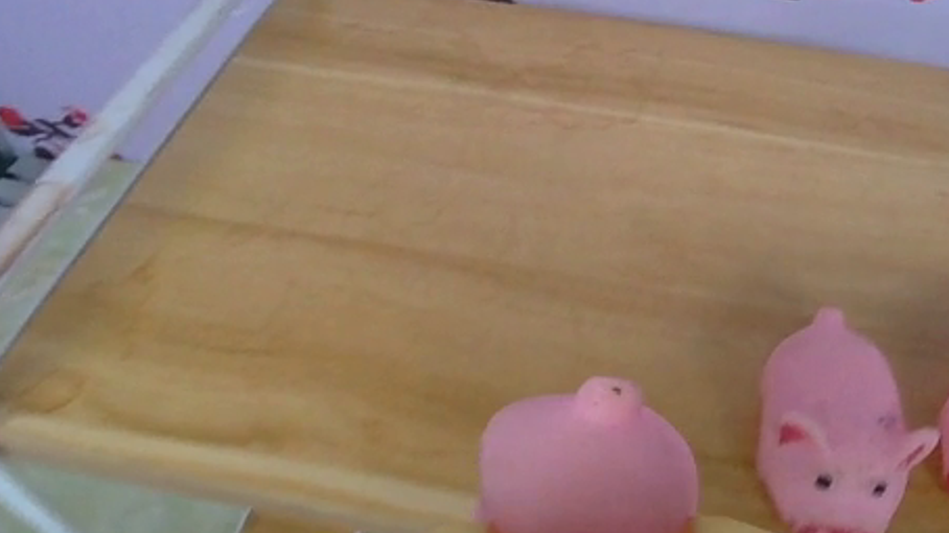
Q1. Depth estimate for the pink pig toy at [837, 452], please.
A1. about 16.3 cm

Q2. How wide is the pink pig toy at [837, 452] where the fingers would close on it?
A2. about 3.5 cm

